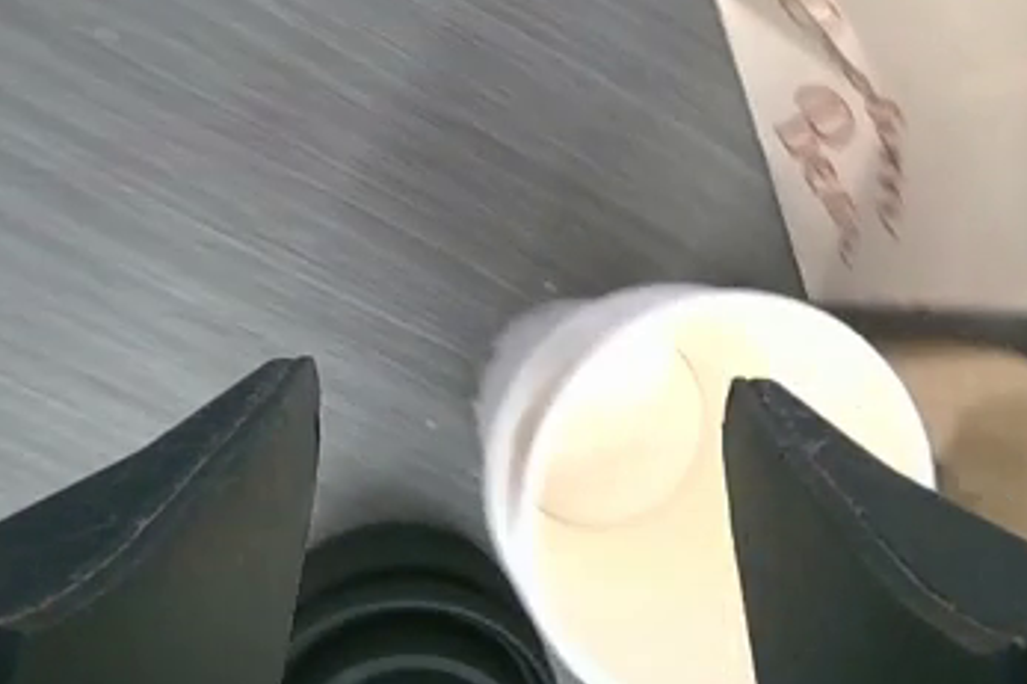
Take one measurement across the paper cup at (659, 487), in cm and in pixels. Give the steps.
Actual size ≈ 8.5 cm
Edges: (548, 642), (795, 301)
Size in pixels = √((795 − 548)² + (642 − 301)²) = 421 px
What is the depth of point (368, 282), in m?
0.36
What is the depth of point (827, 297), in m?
0.38
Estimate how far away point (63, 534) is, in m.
0.09
